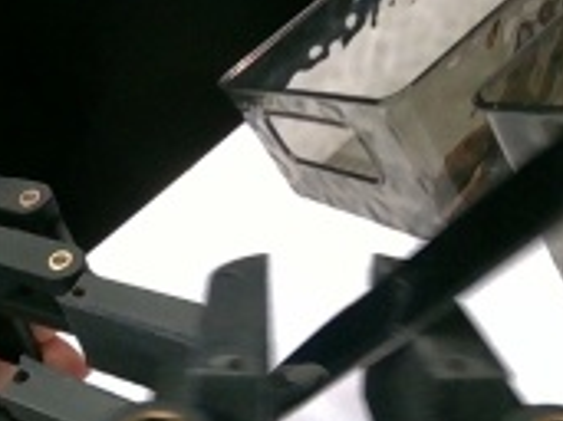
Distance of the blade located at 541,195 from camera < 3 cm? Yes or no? No
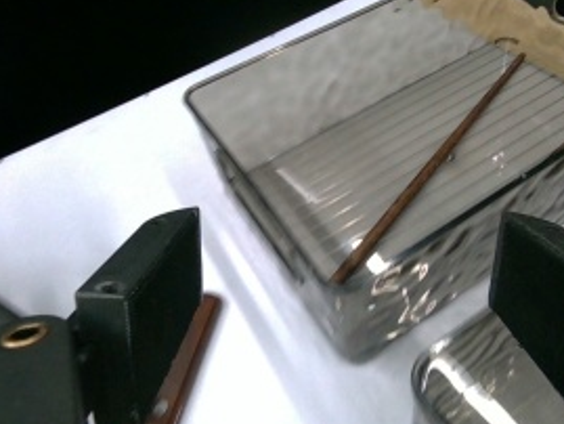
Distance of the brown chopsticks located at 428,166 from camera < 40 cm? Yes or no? Yes
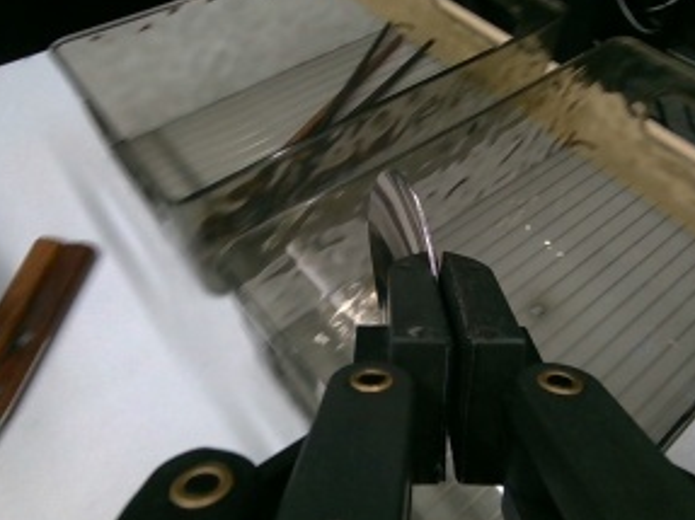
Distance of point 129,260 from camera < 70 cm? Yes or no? Yes
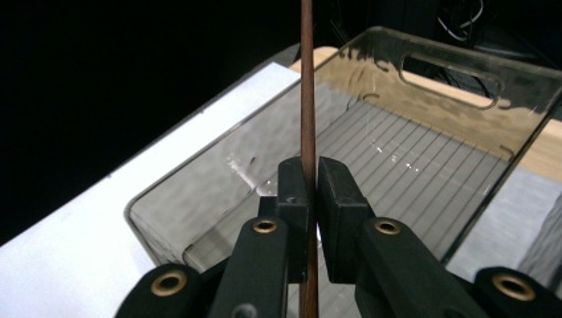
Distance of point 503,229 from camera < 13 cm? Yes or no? No
